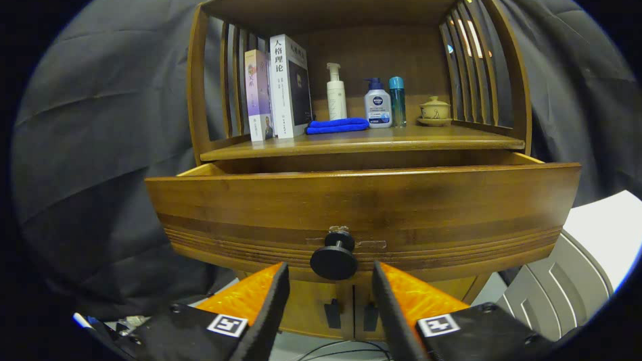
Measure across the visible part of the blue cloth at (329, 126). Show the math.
Real span ≈ 13.1 cm
Edge pixels: (307, 128), (367, 123)
Apparent span = √((367 - 307)² + (128 - 123)²) = 60 px
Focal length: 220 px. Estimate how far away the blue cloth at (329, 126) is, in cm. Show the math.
Depth = focal length · real span / apparent span = 220 · 13.1 / 60 = 48.0 cm
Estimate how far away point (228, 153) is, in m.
0.327
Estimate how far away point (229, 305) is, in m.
0.083
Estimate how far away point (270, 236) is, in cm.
17.9
